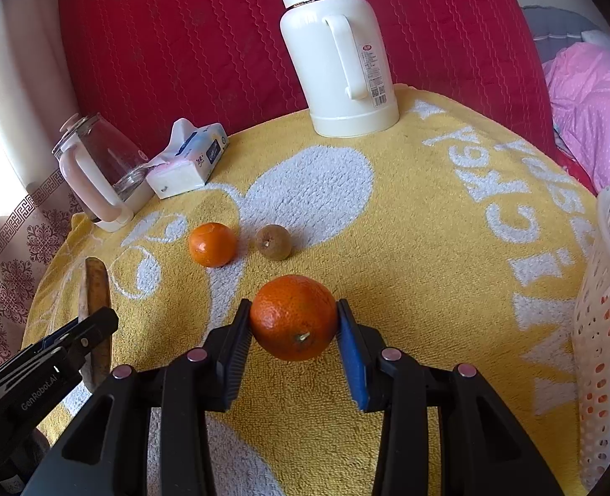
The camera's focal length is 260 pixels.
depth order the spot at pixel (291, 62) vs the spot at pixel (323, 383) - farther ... spot at pixel (291, 62)
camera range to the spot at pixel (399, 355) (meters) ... 0.08
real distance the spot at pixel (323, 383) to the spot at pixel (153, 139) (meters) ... 0.88
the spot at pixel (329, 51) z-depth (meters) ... 0.22
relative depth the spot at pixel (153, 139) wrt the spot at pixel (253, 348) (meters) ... 0.54
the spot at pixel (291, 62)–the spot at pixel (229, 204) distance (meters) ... 0.56
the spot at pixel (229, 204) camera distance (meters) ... 0.26
